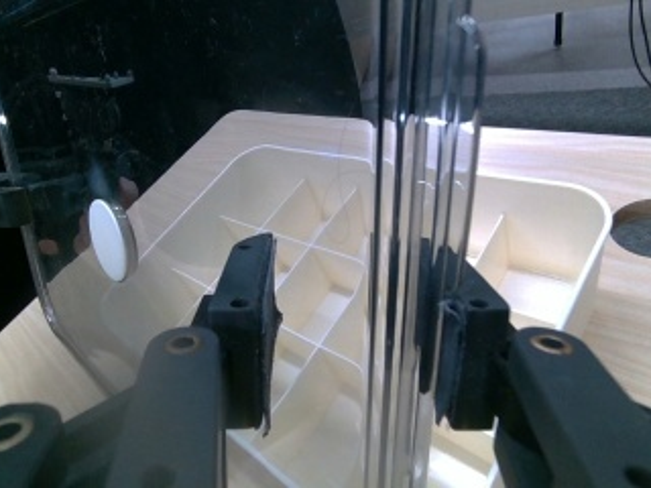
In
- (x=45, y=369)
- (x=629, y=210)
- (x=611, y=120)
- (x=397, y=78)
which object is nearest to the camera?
(x=397, y=78)

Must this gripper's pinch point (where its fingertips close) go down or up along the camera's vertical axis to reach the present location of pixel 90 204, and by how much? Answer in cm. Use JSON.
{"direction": "up", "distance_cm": 3.1}

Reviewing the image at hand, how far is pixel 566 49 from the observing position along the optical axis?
148.1 centimetres

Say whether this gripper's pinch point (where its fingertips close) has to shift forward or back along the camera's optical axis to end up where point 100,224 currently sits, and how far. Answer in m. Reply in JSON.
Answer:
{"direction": "forward", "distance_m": 0.119}

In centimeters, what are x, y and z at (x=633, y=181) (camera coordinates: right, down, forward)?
(21.1, -4.2, 31.3)

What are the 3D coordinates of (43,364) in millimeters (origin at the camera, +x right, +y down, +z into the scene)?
(-287, 123, 430)

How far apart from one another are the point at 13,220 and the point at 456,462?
0.289 m

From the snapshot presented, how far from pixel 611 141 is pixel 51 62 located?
378 mm

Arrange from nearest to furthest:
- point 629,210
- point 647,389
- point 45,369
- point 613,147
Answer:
point 647,389 → point 629,210 → point 613,147 → point 45,369

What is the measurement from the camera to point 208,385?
0.059m

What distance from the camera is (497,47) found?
1.646 metres

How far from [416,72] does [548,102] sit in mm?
1496

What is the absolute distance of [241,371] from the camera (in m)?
0.075

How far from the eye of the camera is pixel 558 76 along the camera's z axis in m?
1.408

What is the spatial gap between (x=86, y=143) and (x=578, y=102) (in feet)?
4.642

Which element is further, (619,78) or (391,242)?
(619,78)

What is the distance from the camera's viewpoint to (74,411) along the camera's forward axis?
0.367 m

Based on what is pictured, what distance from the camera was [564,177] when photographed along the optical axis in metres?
0.338

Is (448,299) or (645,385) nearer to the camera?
(448,299)

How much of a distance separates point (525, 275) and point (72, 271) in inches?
11.22

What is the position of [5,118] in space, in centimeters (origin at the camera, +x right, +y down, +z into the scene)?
(-19.2, -7.5, 25.2)

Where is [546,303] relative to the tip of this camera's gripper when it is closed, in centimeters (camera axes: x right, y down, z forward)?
(13.1, 2.8, 16.2)

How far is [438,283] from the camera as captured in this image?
0.256ft

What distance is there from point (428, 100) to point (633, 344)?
246 mm

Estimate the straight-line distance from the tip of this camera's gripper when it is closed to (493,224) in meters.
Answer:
0.199

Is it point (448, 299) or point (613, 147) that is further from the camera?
point (613, 147)

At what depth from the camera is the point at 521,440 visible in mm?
69
